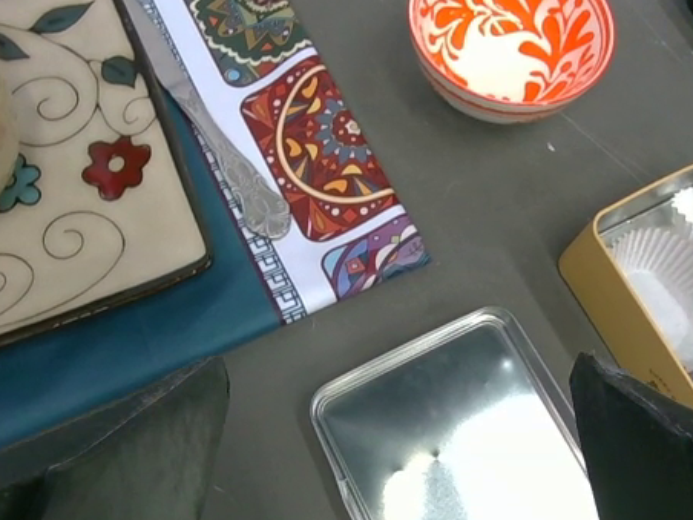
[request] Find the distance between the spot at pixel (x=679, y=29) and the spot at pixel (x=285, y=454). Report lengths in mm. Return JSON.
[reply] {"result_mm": 380}
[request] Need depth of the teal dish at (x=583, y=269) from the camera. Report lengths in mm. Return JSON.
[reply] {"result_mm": null}
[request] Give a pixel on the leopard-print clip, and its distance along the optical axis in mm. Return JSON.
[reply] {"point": null, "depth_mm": null}
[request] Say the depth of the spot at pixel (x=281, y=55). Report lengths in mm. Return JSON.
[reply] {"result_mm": 378}
